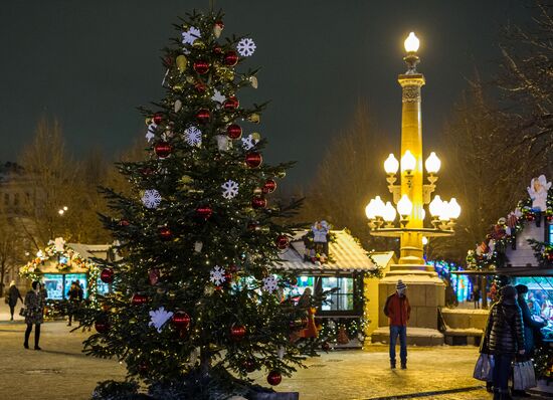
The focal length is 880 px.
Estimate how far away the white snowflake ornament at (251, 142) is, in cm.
1131.2
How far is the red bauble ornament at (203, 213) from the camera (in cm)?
1046.9
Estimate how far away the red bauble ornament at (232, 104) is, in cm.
1117.2
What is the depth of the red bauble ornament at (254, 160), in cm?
1083.6
